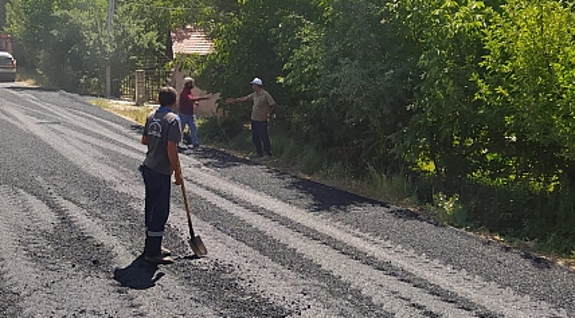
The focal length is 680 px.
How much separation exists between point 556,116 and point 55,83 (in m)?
33.8

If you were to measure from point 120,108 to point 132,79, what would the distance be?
7879mm

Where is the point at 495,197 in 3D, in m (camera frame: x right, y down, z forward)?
(3.16, 0.59, 10.70)

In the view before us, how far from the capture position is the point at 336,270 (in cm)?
704

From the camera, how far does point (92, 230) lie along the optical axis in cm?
809

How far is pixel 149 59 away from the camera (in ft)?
111

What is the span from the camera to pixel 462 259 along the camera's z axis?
773 cm

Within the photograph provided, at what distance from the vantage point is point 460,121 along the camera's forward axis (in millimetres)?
11482

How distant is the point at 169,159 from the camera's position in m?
6.90

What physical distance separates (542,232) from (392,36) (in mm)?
4516

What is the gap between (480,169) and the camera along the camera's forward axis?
11.9 metres

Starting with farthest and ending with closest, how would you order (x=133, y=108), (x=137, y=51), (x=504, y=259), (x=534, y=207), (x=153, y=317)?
(x=137, y=51) > (x=133, y=108) > (x=534, y=207) > (x=504, y=259) > (x=153, y=317)

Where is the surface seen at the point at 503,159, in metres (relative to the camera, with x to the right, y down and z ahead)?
(3.50, -0.01, 11.36)

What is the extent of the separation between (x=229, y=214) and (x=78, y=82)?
2920 cm

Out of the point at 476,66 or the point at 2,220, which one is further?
the point at 476,66

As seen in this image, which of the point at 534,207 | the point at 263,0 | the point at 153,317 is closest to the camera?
the point at 153,317

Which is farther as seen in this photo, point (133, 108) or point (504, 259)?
point (133, 108)

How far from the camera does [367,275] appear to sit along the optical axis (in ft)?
22.7

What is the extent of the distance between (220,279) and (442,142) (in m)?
6.63

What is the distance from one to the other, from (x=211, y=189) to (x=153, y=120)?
4002mm

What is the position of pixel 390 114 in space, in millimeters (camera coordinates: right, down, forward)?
(1856, -808, 12496)

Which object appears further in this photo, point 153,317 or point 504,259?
point 504,259

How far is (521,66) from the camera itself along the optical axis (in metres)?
9.56
